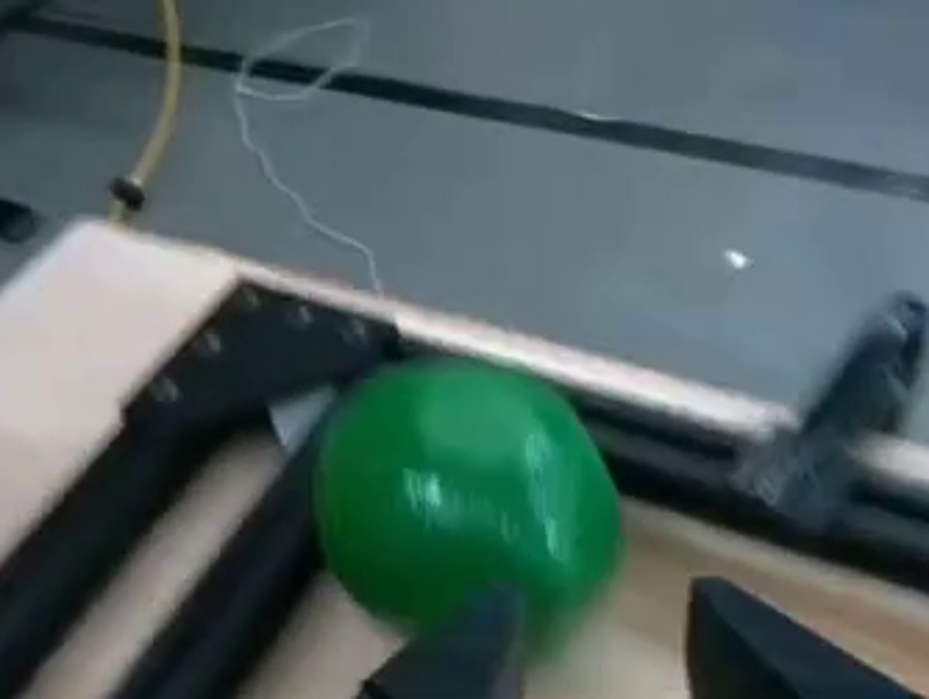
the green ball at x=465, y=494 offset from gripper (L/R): 0.026 m to the left
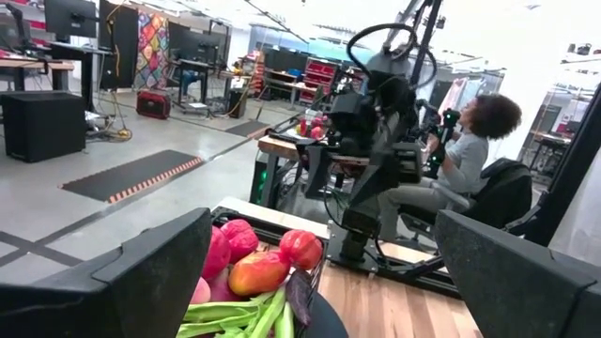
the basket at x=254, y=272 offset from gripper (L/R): 0.086 m to the left
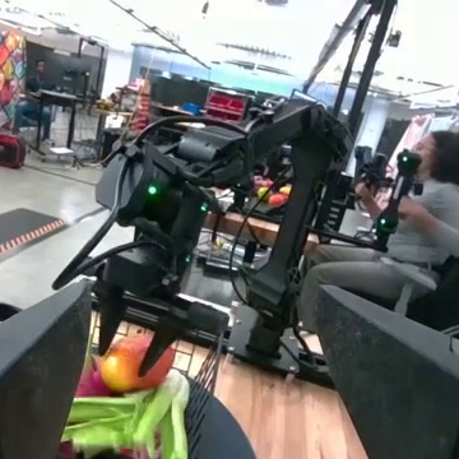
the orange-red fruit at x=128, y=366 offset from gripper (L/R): 0.063 m to the left
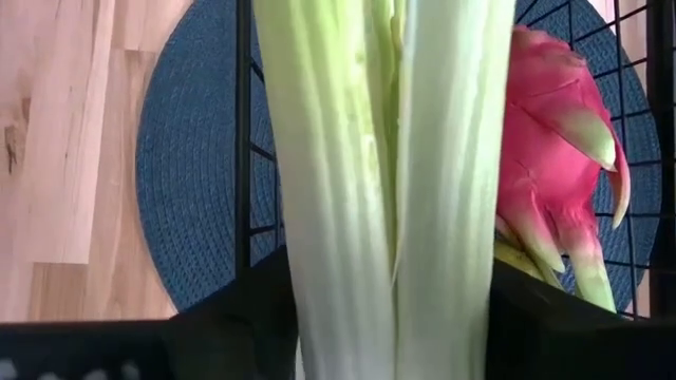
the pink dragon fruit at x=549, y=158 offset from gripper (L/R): 0.091 m to the right
